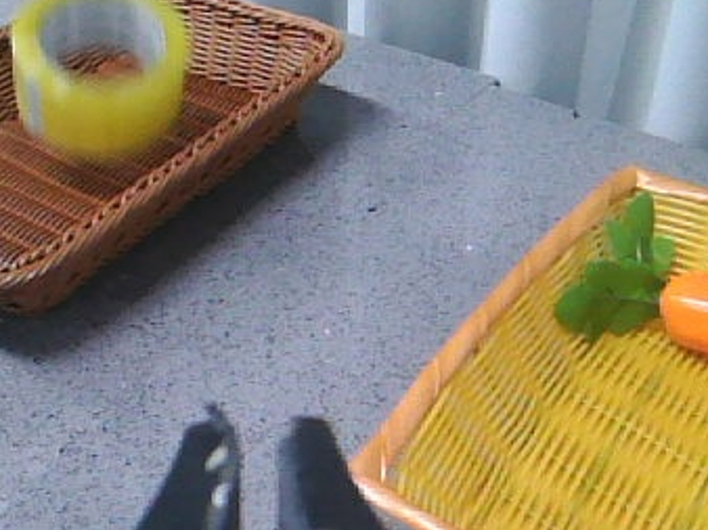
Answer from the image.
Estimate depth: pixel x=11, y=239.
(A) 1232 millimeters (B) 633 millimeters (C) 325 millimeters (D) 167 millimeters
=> B
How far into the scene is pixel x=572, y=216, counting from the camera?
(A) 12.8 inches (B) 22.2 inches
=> B
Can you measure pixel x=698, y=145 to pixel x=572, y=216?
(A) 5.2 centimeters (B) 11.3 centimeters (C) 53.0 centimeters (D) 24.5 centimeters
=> D
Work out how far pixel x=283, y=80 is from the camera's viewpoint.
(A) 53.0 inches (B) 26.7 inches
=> B
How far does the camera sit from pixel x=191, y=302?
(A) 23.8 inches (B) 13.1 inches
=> A
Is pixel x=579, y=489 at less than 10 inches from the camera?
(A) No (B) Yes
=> A
